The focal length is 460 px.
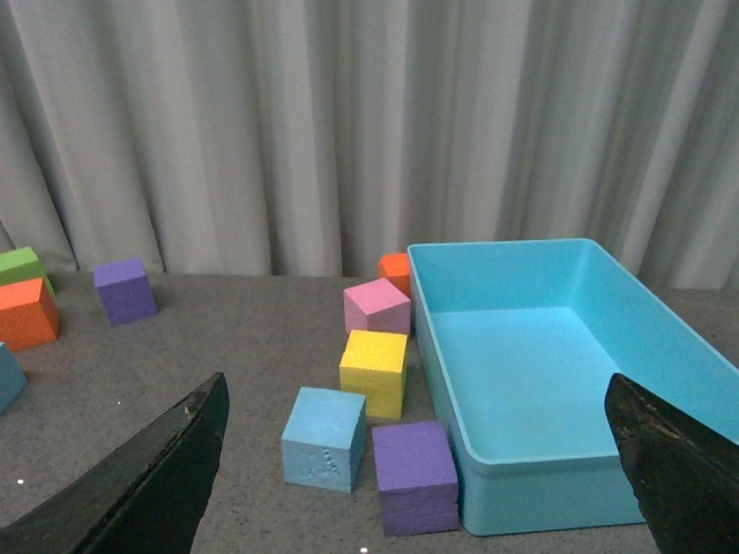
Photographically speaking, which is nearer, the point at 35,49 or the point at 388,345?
the point at 388,345

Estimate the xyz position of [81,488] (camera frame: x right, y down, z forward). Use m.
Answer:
(-0.042, 0.030, 0.066)

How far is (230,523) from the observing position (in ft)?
1.207

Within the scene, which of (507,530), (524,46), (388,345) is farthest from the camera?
(524,46)

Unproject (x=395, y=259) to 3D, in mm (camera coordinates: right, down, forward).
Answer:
(35, -32, 635)

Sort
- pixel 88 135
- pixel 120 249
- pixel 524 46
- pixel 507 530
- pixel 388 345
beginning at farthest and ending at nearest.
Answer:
pixel 120 249
pixel 88 135
pixel 524 46
pixel 388 345
pixel 507 530

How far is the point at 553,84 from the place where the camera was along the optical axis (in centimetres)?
61.3

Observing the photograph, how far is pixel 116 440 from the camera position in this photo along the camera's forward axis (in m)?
0.441

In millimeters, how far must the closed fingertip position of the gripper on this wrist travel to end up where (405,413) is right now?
384

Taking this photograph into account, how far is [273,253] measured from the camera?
0.730 m

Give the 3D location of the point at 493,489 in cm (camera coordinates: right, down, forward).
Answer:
(8.5, 14.3, 31.5)

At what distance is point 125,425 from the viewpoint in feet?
1.497

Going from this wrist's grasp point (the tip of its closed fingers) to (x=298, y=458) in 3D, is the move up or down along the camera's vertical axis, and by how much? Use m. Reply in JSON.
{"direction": "down", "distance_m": 0.123}

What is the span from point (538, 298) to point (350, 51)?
16.26 inches

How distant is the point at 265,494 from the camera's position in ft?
1.281

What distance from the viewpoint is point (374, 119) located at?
63.1 centimetres

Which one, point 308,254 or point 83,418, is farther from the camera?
point 308,254

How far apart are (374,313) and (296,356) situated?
0.362ft

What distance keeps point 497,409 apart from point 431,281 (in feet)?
0.636

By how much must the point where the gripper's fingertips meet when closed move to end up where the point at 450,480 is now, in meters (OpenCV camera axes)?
(0.050, 0.120, 0.229)

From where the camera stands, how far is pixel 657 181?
2.039 feet

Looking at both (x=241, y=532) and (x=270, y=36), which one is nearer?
(x=241, y=532)

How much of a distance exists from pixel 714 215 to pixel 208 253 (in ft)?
2.407

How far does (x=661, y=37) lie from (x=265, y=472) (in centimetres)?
67.8

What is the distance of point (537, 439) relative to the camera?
0.435m

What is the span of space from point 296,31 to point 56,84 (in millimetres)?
308

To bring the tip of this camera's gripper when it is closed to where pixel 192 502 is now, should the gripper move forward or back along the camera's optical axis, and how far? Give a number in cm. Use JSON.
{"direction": "back", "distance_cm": 1.7}
